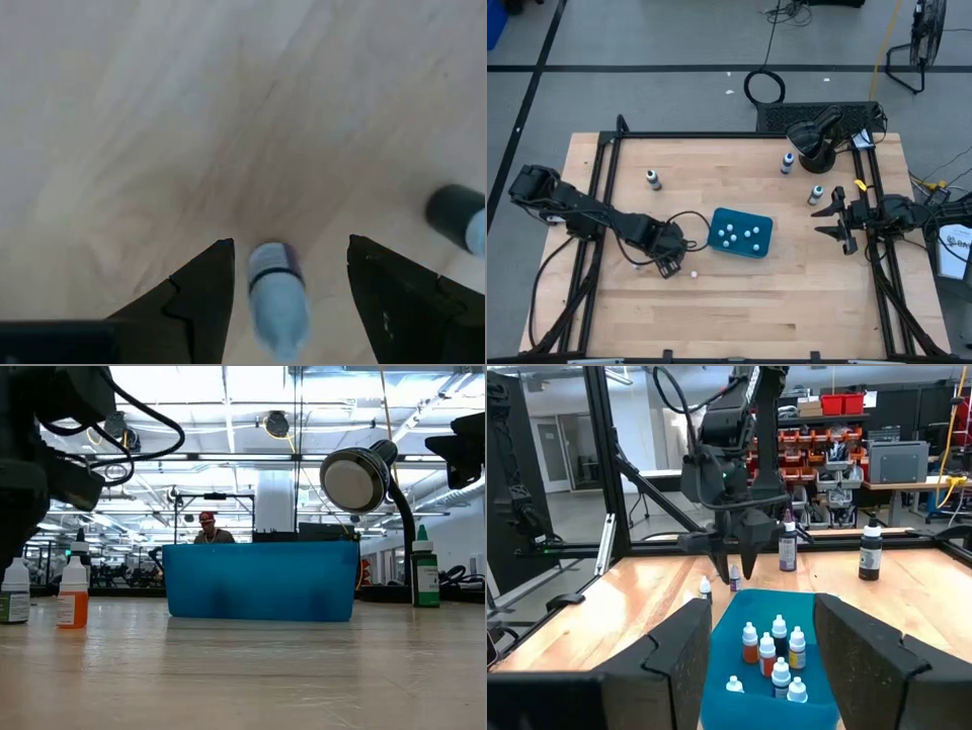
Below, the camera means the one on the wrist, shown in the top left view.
displacement to the small purple-banded dropper bottle at x=276, y=297, fingertip origin, gripper axes
Use inches.
Left 0.2 inches / down 0.1 inches / back 0.9 inches.
